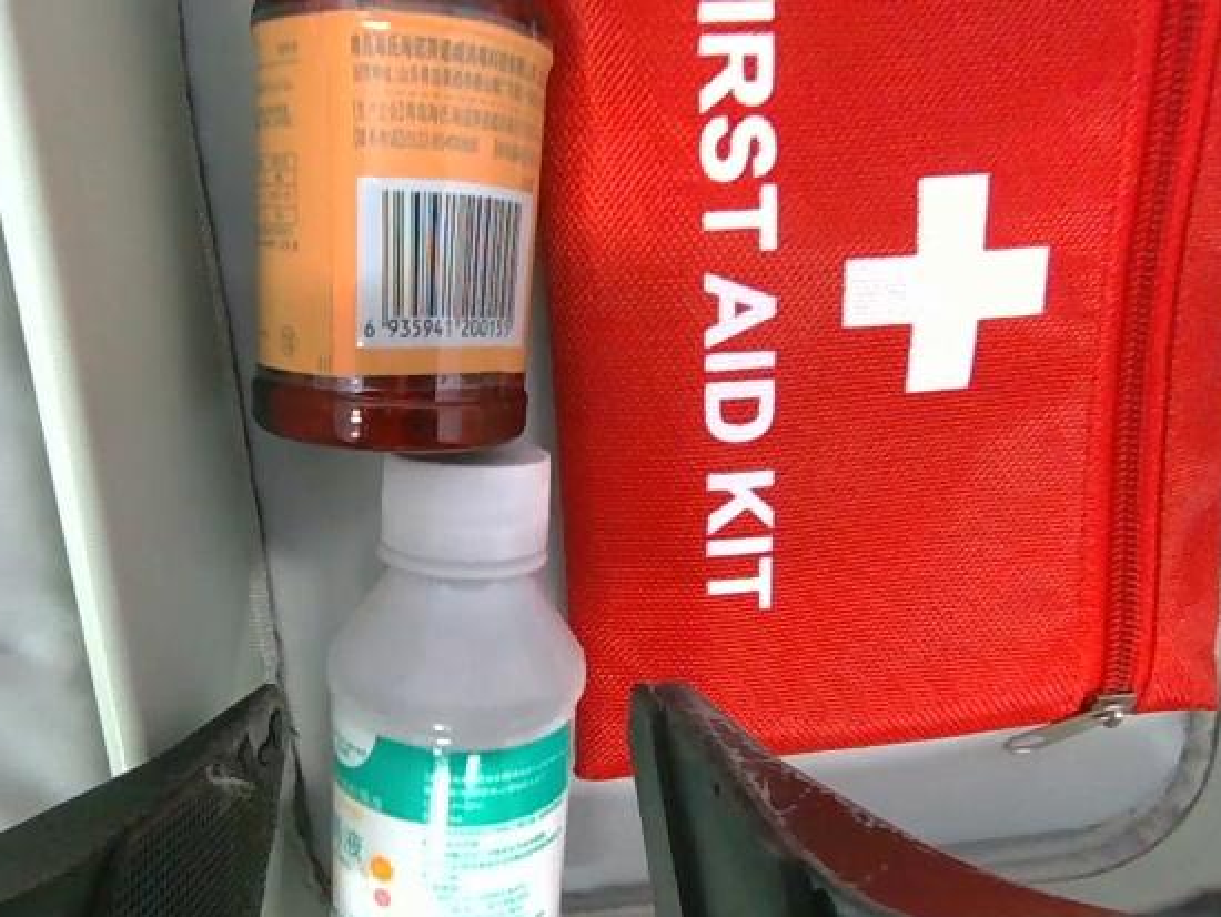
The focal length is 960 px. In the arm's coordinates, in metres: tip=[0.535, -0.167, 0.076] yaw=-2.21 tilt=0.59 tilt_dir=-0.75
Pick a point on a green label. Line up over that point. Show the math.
Green label: pixel (451, 756)
Where the gripper would land: (477, 683)
Gap right in the picture ≈ -0.004 m
Gap up in the picture ≈ -0.012 m
Picture right, in the arm's axes = (cos(yaw), sin(yaw)) = (cos(-2.21), sin(-2.21)) = (-0.597, -0.803)
Picture up, in the arm's axes = (-sin(yaw), cos(yaw)) = (0.803, -0.597)
Move = gap right × picture right + gap up × picture up = -0.004 × (-0.597, -0.803) + (-0.012) × (0.803, -0.597) = (-0.007, 0.010) m
Target = tip + move = (0.535, -0.167) + (-0.007, 0.010) = (0.528, -0.157) m
Distance to move = √((-0.007)² + 0.010²) = 0.012 m
Already lined up (within 0.02 m)? 0.012 < 0.02, so yes
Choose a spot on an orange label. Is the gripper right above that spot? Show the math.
Orange label: pixel (396, 223)
Where the gripper would land: (477, 683)
Gap right in the picture ≈ -0.010 m
Gap up in the picture ≈ 0.071 m
Picture right, in the arm's axes = (cos(yaw), sin(yaw)) = (cos(-2.21), sin(-2.21)) = (-0.597, -0.803)
Picture up, in the arm's axes = (-sin(yaw), cos(yaw)) = (0.803, -0.597)
Move = gap right × picture right + gap up × picture up = -0.010 × (-0.597, -0.803) + 0.071 × (0.803, -0.597) = (0.063, -0.034) m
Target = tip + move = (0.535, -0.167) + (0.063, -0.034) = (0.598, -0.201) m
Distance to move = √(0.063² + (-0.034)²) = 0.072 m
Lined up (within 0.02 m)? 0.072 ≥ 0.02, so no
